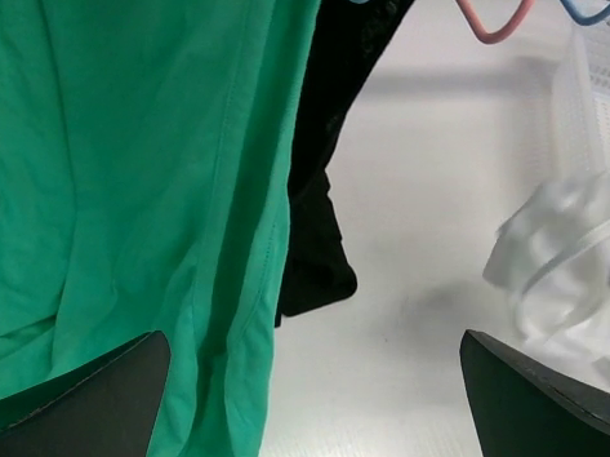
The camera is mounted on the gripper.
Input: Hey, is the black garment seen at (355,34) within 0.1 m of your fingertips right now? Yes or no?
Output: no
